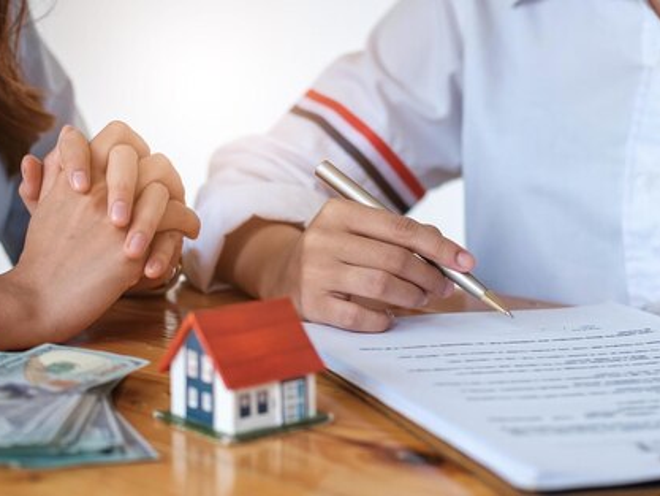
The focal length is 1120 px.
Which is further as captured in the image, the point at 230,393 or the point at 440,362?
the point at 440,362

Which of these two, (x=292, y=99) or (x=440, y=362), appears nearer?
(x=440, y=362)

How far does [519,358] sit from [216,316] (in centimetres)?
23

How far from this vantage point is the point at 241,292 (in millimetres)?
1109

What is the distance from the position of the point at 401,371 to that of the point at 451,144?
0.74 meters

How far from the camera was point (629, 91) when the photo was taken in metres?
1.19

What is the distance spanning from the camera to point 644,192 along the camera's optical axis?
117cm

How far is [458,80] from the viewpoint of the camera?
135 cm

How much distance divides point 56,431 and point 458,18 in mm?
900

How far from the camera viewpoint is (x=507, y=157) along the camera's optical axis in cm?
129

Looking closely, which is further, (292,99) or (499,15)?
(292,99)

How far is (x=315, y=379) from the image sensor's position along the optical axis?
661mm

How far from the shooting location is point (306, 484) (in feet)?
1.72

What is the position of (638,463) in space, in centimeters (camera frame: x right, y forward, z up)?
(14, 51, -10)

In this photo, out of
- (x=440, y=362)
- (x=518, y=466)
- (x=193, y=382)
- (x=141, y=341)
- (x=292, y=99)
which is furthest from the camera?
(x=292, y=99)

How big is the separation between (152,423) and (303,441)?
0.09 metres

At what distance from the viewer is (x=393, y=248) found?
2.86 ft

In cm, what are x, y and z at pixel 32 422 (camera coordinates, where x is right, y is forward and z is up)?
(-15, 57, -9)

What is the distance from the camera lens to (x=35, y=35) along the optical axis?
1304 millimetres

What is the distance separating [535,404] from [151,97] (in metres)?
2.98

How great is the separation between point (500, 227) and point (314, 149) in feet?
0.80

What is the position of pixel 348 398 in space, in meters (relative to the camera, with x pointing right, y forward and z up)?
(0.01, 0.67, -0.09)

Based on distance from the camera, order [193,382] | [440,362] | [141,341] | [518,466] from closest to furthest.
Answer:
[518,466] → [193,382] → [440,362] → [141,341]
